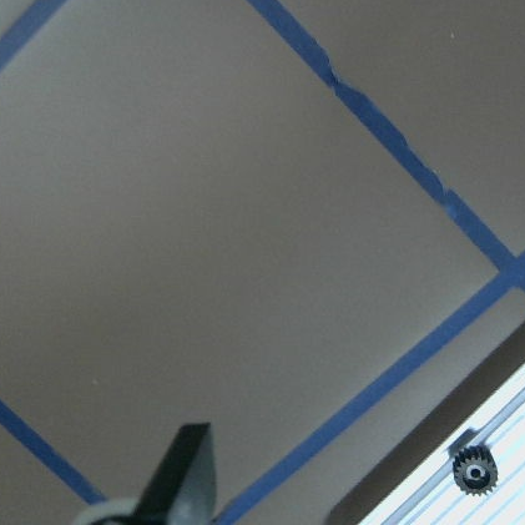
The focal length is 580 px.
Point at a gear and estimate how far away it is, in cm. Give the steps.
Pixel: (474, 469)
Edges: (475, 447), (475, 494)
Span in the image = 494 - 447 = 47 px
Real span ≈ 2.3 cm
Distance from the camera = focal length × real span / span in the image = 580 × 2.3 / 47 = 28.4 cm
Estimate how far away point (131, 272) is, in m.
0.286
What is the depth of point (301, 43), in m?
0.265
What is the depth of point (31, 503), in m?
0.309
